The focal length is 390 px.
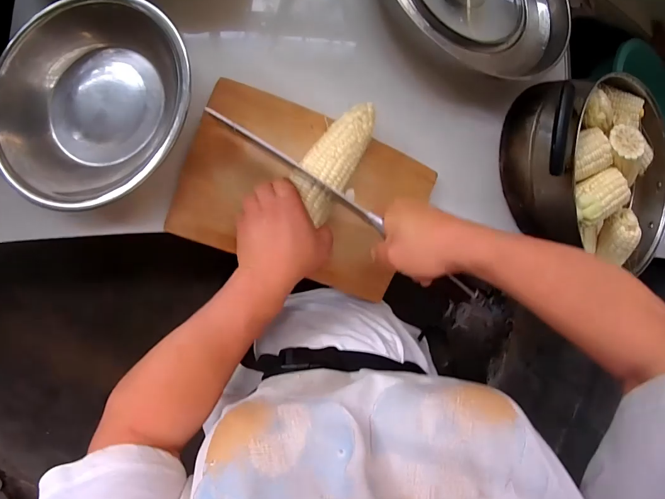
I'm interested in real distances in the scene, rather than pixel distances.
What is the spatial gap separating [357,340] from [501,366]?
1.565 m

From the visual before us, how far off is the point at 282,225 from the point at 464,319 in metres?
1.313

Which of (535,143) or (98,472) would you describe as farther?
(535,143)

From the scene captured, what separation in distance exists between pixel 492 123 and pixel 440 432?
0.466m

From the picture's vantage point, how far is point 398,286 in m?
1.430

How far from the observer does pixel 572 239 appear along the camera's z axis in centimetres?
43.1

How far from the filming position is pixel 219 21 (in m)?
0.481

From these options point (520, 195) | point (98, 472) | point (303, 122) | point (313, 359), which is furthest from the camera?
point (520, 195)

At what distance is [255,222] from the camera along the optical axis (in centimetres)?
38.9

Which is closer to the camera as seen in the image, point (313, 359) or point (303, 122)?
point (313, 359)

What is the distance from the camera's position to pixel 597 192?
0.404m

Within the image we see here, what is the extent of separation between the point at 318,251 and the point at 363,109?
0.573 ft

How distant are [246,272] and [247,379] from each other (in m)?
0.126

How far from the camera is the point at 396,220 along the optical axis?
1.137 ft

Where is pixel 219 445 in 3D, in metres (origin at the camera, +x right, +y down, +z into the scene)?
(-0.068, 0.119, 0.206)

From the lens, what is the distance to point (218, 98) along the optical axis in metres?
0.413

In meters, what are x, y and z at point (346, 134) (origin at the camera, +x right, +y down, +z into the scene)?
(0.017, -0.129, 0.417)

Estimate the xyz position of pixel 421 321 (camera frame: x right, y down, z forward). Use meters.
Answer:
(0.361, 0.278, 1.495)

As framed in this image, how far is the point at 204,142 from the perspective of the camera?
43.0cm

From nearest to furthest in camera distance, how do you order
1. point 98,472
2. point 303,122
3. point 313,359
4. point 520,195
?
point 98,472 < point 313,359 < point 303,122 < point 520,195

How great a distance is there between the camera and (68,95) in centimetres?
38.0

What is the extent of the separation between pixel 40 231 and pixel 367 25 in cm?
52.1
